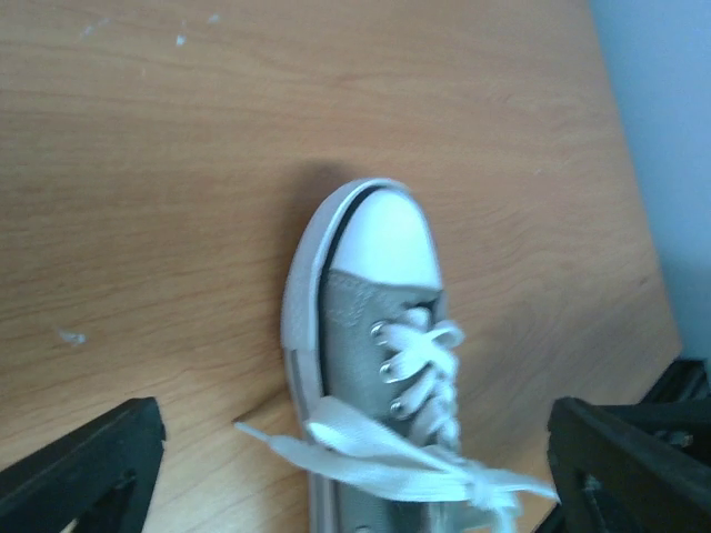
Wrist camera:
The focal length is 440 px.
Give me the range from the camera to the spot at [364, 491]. 16.5 cm
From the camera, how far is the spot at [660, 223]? 61.3 cm
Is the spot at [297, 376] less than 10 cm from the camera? no
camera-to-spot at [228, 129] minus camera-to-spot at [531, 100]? -21.2 cm
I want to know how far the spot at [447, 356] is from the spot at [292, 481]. 8.8 cm
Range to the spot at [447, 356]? 18.4 cm
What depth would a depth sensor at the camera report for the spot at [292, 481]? 19.2 cm
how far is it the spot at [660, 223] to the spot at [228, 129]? 64.6 cm
